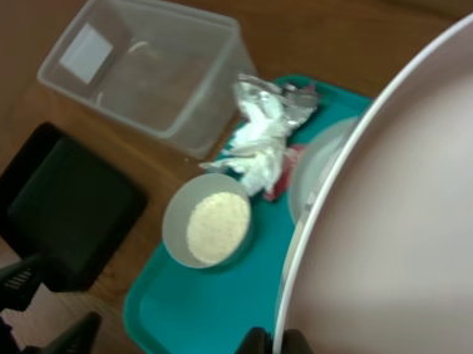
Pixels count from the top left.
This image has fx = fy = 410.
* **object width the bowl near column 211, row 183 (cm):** 11.1
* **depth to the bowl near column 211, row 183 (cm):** 52.7
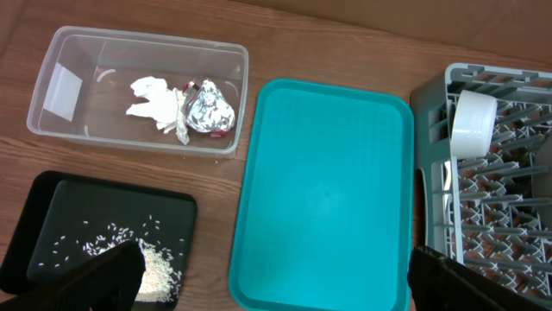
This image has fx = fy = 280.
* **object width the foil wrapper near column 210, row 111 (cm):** 7.7
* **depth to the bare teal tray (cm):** 48.6
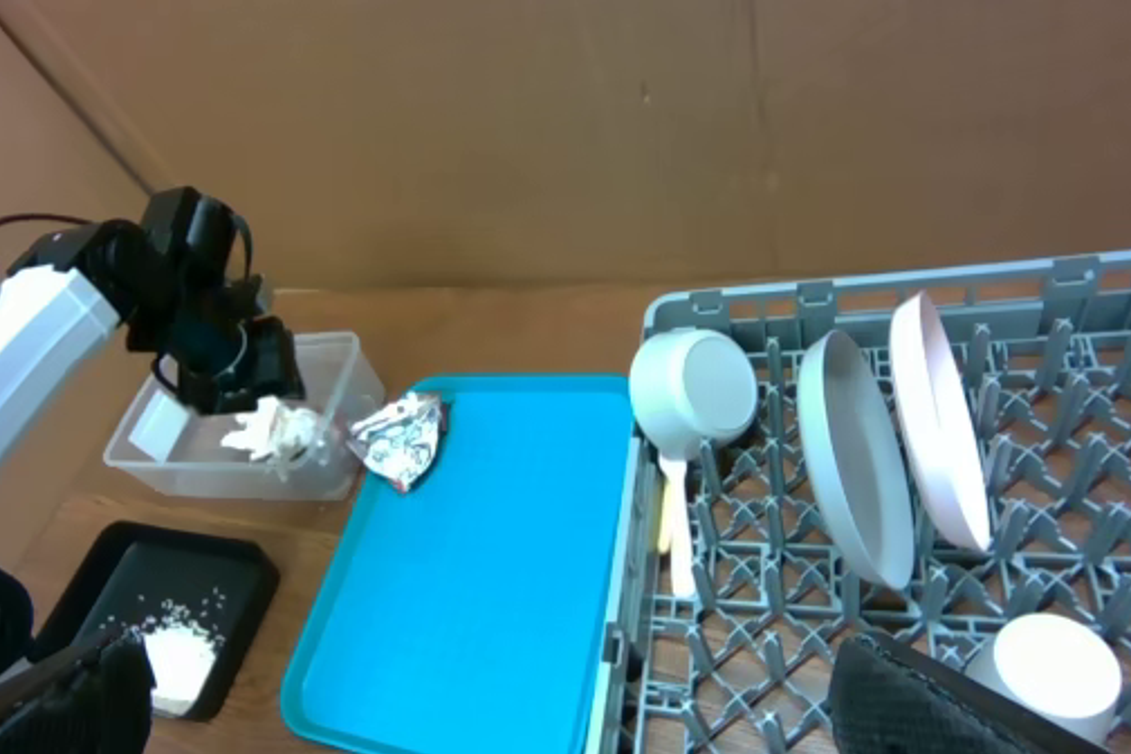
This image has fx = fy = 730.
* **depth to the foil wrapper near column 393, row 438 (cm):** 80.8
